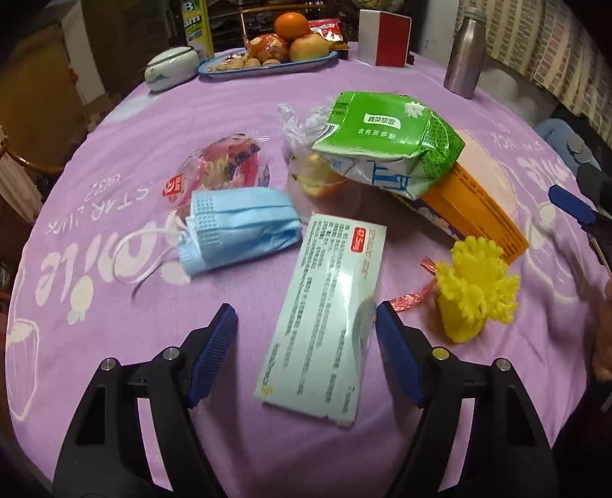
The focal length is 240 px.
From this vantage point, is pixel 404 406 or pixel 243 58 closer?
pixel 404 406

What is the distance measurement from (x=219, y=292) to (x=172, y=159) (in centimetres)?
16.3

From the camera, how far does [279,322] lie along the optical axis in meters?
0.114

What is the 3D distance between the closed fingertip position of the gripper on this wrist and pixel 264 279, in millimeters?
28

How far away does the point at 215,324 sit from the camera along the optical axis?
0.306 ft

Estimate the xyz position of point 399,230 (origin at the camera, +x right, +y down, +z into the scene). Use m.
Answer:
(0.062, -0.010, 0.148)

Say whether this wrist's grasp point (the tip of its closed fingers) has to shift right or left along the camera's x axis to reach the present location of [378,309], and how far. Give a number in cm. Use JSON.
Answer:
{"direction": "right", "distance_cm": 3.6}

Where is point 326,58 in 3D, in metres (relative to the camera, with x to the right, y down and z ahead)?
(0.039, -0.356, 0.344)

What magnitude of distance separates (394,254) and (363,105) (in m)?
0.094

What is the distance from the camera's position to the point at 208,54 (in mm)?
411

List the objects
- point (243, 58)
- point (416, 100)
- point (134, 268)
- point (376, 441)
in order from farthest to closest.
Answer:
1. point (243, 58)
2. point (134, 268)
3. point (416, 100)
4. point (376, 441)

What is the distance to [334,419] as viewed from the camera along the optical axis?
0.294ft

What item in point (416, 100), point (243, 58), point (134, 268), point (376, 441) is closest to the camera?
point (376, 441)

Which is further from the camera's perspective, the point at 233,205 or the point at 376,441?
the point at 233,205

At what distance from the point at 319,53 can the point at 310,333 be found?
18.92 inches

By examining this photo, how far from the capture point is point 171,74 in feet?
1.131

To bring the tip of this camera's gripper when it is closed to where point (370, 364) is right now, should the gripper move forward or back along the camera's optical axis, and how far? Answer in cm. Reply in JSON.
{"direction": "back", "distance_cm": 2.6}

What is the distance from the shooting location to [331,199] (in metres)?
0.160

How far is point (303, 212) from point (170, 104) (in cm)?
35.7

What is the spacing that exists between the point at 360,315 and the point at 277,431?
2.85 inches

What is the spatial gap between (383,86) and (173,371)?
0.425 metres

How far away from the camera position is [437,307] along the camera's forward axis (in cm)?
11.9

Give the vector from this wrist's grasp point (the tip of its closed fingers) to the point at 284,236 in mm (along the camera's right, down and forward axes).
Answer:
(-12, -40, 2)

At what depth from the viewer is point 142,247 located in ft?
0.479

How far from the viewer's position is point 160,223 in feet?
0.516

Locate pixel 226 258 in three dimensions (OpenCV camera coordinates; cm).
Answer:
(-4.4, 0.6, 12.5)
